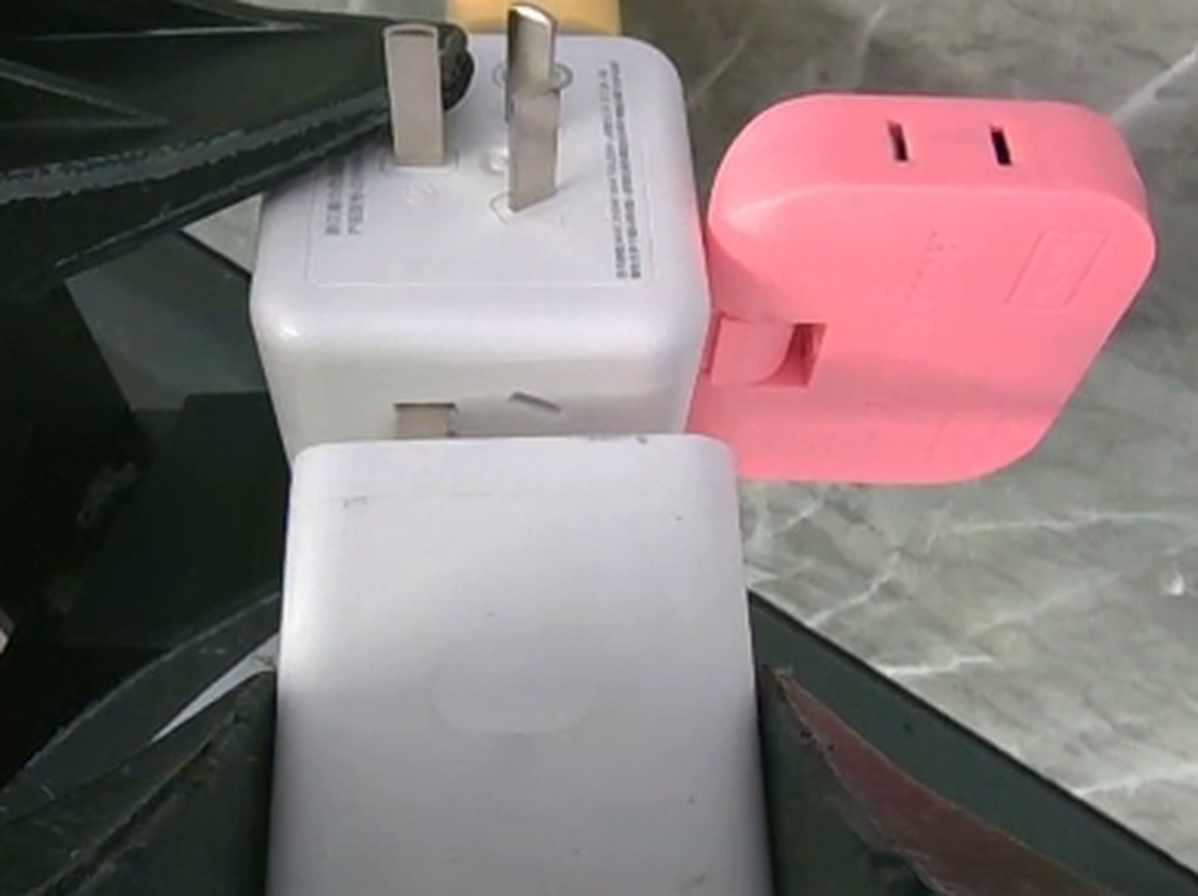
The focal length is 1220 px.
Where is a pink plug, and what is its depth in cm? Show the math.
Pixel: (928, 263)
Edge pixels: (713, 284), (1135, 297)
Size in pixels = √((1135 − 713)² + (297 − 284)²) = 422 px
Physical size ≈ 5.0 cm
Depth = focal length × physical size ÷ size in pixels = 1220 × 5.0 ÷ 422 = 14.5 cm
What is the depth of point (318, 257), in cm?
14.6
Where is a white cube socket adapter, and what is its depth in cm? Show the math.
Pixel: (518, 746)
Edge pixels: (280, 700), (754, 690)
Size in pixels = √((754 − 280)² + (700 − 690)²) = 474 px
Physical size ≈ 5.3 cm
Depth = focal length × physical size ÷ size in pixels = 1220 × 5.3 ÷ 474 = 13.6 cm
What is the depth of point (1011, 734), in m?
0.29
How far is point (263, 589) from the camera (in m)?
0.19
